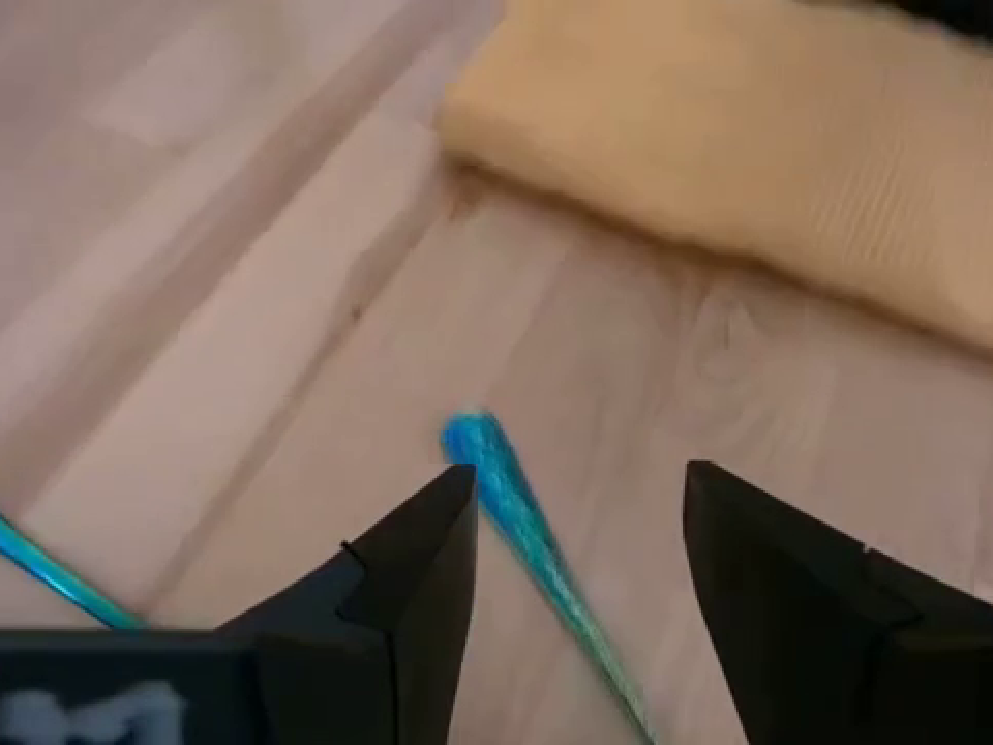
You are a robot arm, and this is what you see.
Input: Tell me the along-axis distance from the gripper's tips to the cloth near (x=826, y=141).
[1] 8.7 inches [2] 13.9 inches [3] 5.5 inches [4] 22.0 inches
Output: 3
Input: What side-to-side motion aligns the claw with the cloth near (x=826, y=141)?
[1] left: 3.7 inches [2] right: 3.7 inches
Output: 2
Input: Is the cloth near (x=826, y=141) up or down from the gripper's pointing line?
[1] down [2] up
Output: 2
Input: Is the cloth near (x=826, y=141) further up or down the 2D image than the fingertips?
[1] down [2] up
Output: 2
